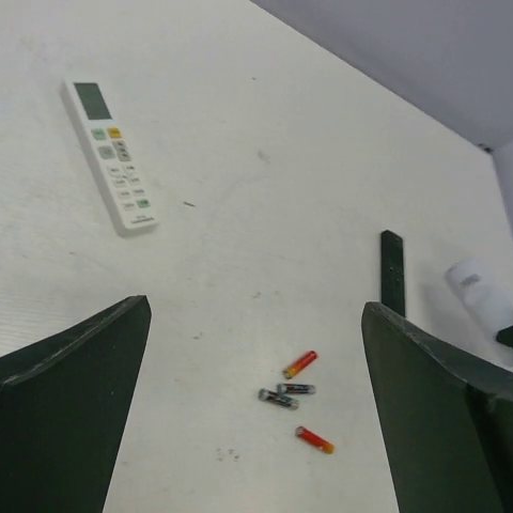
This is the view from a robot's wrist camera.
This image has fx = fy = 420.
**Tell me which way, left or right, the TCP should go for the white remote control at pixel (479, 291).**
right

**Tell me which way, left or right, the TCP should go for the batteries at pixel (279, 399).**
right

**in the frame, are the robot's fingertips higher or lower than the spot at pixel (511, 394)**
higher

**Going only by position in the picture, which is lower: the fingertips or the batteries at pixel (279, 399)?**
the batteries at pixel (279, 399)

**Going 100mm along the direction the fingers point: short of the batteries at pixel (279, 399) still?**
nope

